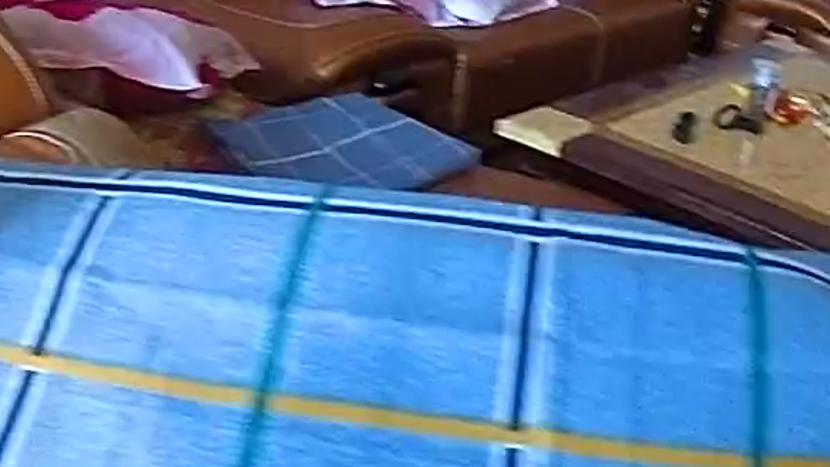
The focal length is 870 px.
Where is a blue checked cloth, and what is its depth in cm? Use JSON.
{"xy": [359, 141], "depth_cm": 138.6}
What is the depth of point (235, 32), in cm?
182.8
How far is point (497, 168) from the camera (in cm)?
153.6
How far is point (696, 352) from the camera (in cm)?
27.6
